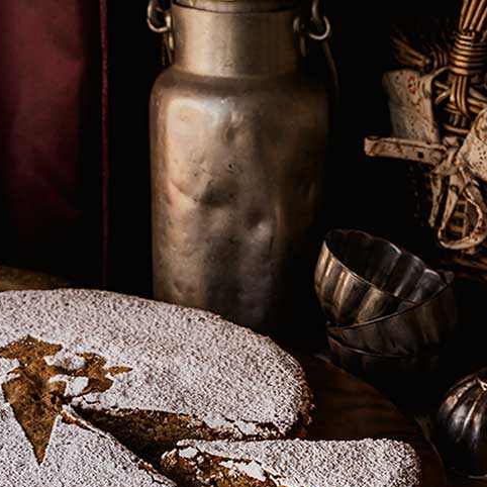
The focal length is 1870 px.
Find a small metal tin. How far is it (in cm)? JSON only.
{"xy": [406, 325], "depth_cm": 96.5}
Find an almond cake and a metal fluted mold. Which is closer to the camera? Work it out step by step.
Almond cake: pixel (14, 430), depth ≈ 84.8 cm
Metal fluted mold: pixel (370, 278), depth ≈ 102.7 cm
Depths: 84.8 < 102.7
Closer: almond cake
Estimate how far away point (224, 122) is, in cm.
97.7
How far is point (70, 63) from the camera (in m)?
1.073
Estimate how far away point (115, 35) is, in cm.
106.8
